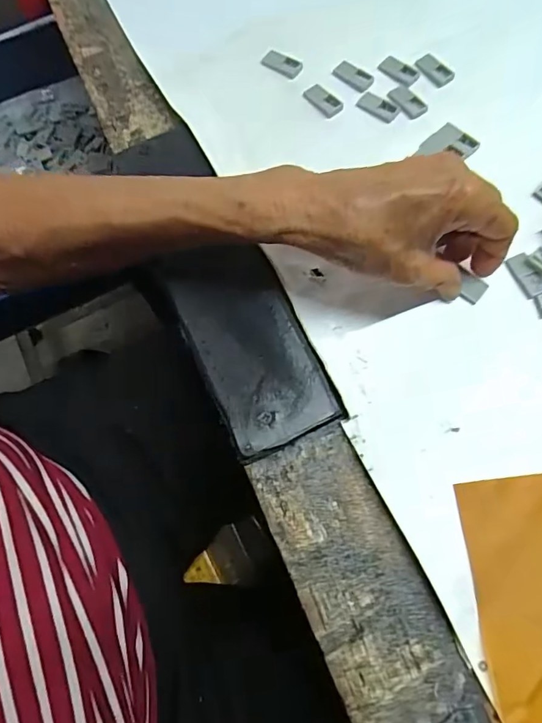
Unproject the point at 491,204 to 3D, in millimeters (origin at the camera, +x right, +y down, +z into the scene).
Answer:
(103, -73, 219)

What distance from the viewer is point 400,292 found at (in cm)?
28.4

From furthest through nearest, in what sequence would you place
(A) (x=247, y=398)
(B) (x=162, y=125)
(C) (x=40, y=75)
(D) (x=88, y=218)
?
(C) (x=40, y=75) → (B) (x=162, y=125) → (A) (x=247, y=398) → (D) (x=88, y=218)

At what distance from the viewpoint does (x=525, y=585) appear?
232mm

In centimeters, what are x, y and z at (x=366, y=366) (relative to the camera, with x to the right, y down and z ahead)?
(5.4, 0.3, 27.0)

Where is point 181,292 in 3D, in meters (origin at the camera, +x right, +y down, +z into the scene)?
(-0.051, -0.040, 0.275)

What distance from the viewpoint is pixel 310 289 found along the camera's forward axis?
283mm

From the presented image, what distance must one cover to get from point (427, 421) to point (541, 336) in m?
0.086

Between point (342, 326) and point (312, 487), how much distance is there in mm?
90

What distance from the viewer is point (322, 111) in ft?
1.081

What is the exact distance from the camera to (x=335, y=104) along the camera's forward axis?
32.2 centimetres

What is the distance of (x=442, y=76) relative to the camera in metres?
0.326

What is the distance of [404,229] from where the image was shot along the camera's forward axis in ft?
0.718

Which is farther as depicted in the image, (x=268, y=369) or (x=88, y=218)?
(x=268, y=369)

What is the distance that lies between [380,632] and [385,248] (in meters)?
0.182

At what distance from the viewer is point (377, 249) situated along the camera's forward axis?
0.221 metres

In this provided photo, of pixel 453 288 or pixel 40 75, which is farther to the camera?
pixel 40 75

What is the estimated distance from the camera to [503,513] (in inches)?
9.40

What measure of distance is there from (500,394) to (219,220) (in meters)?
0.175

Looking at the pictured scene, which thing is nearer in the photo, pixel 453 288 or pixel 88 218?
pixel 88 218

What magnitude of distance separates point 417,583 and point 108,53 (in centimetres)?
40.9

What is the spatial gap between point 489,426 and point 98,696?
234 millimetres

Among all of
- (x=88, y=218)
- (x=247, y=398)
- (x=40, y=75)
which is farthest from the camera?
(x=40, y=75)
